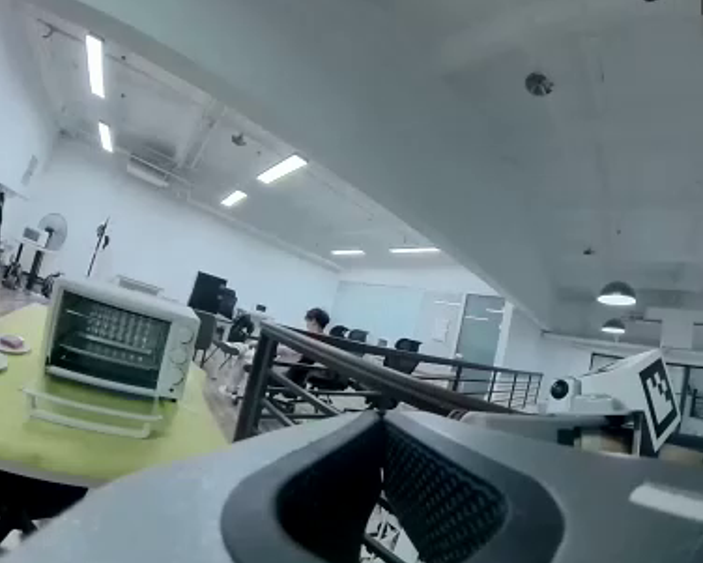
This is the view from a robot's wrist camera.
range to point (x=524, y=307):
4.43 m
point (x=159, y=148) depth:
4.82 m
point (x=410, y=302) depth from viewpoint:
5.91 m
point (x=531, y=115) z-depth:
2.03 m
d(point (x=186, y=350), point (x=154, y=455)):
0.34 m
